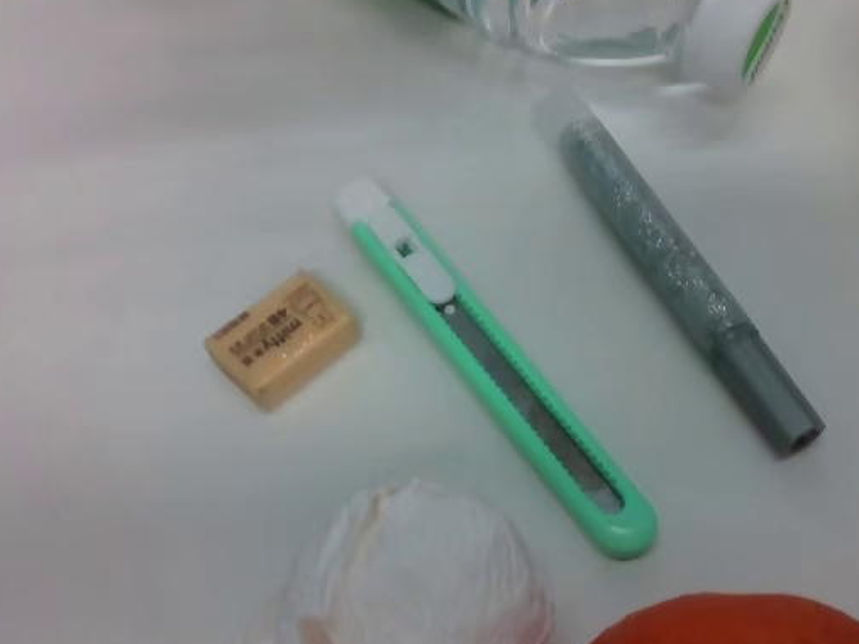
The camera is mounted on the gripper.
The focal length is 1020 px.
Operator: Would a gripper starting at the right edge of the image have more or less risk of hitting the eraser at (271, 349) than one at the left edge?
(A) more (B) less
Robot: (B) less
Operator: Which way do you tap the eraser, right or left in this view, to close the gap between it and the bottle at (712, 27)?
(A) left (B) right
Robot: (B) right
